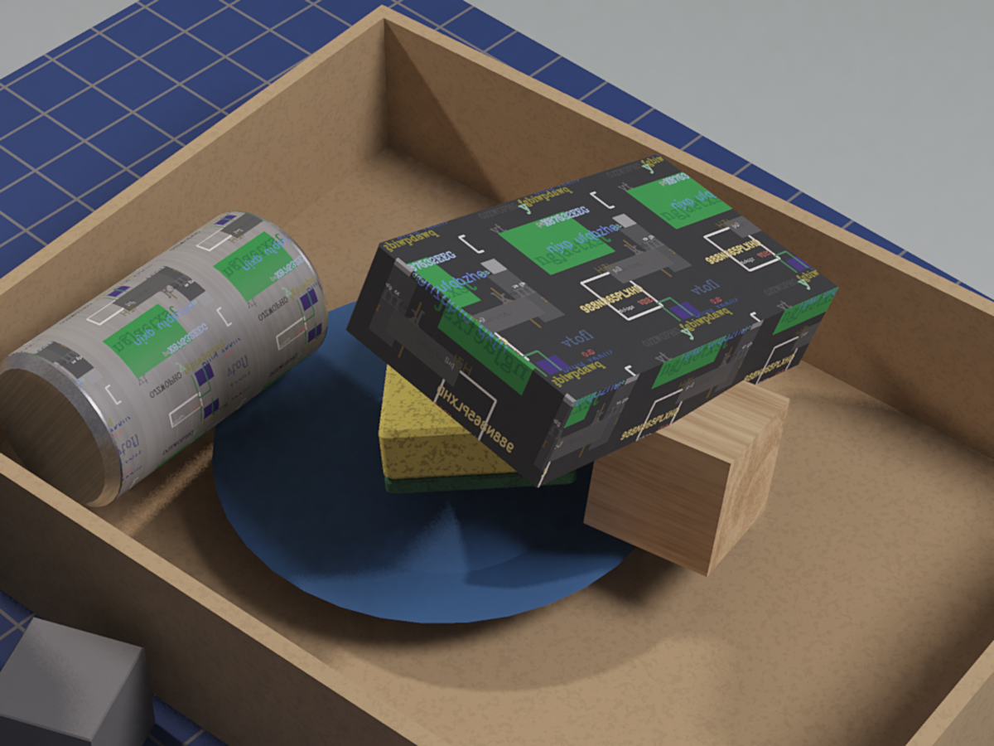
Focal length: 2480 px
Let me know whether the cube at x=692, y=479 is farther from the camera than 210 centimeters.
no

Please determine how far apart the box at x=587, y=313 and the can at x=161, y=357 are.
about 16.3 centimeters

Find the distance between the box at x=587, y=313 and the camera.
about 86.2 centimeters

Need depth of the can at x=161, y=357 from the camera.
about 91.2 centimeters

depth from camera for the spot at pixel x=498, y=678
about 91.4 centimeters

